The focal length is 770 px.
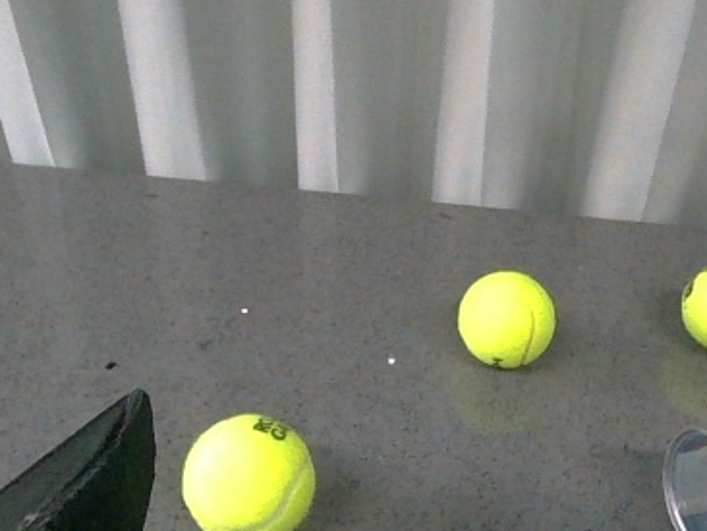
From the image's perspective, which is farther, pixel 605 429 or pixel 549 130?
pixel 549 130

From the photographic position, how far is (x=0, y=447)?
0.462m

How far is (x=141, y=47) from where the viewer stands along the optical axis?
2.319 feet

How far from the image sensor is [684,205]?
73.0 cm

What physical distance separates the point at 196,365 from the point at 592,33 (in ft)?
1.419

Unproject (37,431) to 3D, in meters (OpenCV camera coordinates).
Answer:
(-0.190, 0.100, 0.473)

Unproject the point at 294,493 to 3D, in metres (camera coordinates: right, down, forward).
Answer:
(-0.029, 0.114, 0.387)

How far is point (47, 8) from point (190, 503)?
51.2cm

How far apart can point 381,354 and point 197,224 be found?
240 millimetres

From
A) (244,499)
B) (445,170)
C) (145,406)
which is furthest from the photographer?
(445,170)

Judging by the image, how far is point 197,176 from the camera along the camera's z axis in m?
0.777

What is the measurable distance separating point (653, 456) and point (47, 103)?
2.034 feet

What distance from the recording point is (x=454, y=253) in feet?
2.200

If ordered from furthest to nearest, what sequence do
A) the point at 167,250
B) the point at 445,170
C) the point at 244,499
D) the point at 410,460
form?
the point at 445,170
the point at 167,250
the point at 410,460
the point at 244,499

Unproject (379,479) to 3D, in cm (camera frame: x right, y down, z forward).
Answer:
(1.5, 12.4, 44.8)

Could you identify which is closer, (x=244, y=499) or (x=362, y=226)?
(x=244, y=499)

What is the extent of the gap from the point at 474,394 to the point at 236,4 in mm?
410

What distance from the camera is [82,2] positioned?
0.716m

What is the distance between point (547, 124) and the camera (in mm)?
707

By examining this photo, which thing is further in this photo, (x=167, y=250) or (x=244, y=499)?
(x=167, y=250)

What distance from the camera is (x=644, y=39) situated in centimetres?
63.7

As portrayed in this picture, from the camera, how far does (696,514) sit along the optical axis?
1.410 ft

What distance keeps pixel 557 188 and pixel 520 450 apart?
0.351 meters
